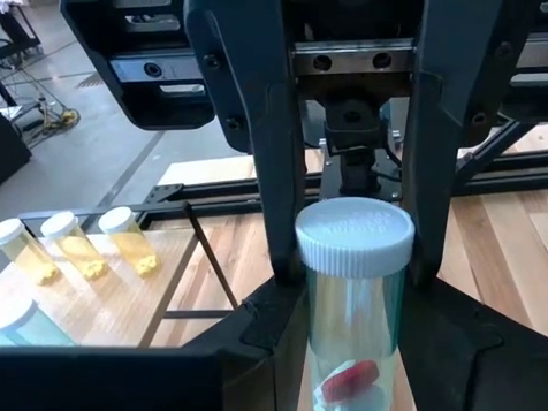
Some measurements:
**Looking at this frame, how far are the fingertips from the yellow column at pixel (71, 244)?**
307 millimetres

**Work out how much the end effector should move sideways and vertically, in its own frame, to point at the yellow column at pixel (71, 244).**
left: 226 millimetres, down: 81 millimetres

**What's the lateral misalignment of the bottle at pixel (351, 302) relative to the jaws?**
left: 3 millimetres

